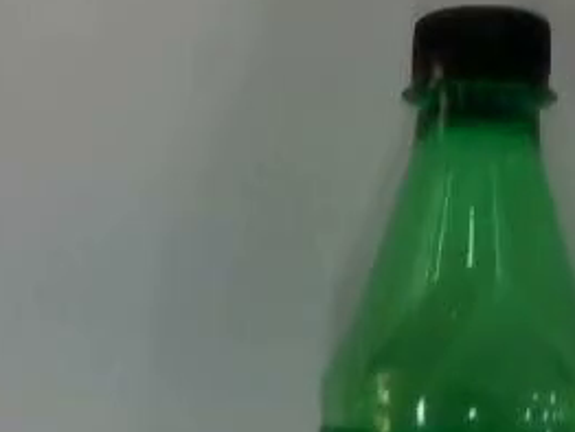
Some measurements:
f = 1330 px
Q1. How much farther from the viewer is the surface at <224, 38> than the surface at <457, 194>, in mm? Number only.
A1. 53

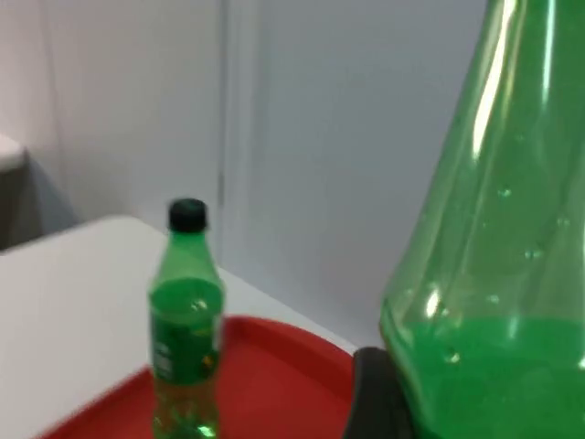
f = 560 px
Q2. How much farther from the viewer is the surface at <365, 253> than the surface at <426, 69>, in mm? Number only.
A2. 107

